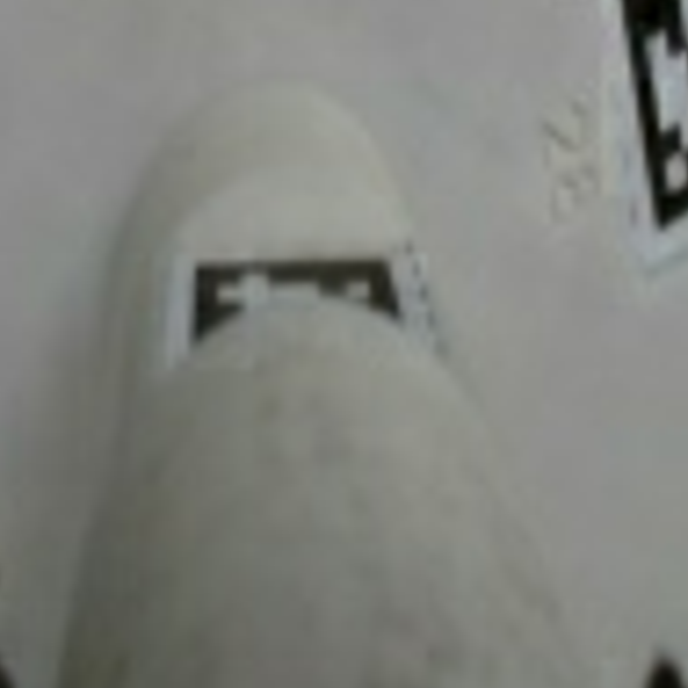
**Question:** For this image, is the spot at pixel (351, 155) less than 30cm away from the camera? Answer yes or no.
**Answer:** yes

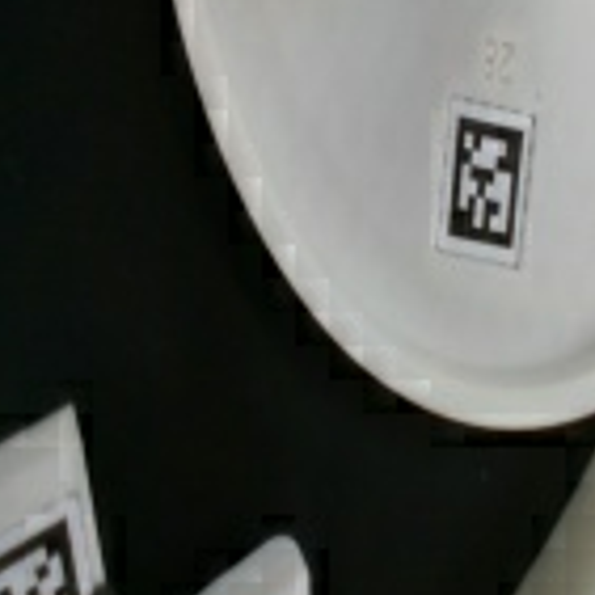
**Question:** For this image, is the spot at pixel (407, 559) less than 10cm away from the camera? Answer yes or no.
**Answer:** no

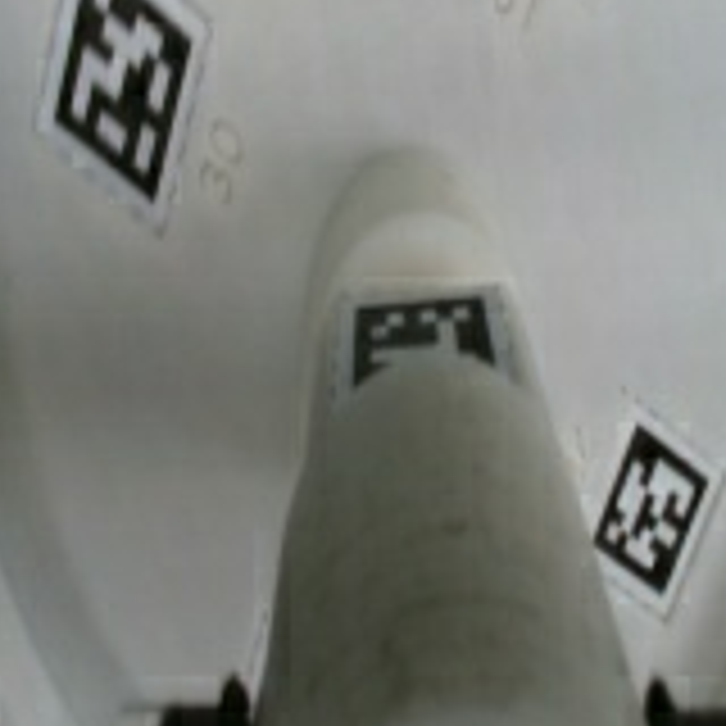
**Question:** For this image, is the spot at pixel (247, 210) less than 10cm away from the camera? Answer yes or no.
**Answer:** no

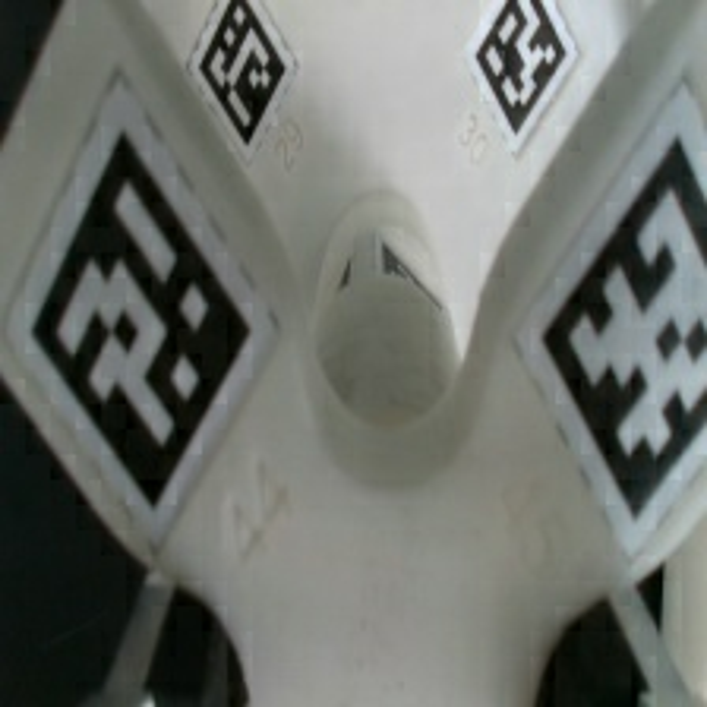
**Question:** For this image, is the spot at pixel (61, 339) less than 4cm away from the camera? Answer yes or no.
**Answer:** no

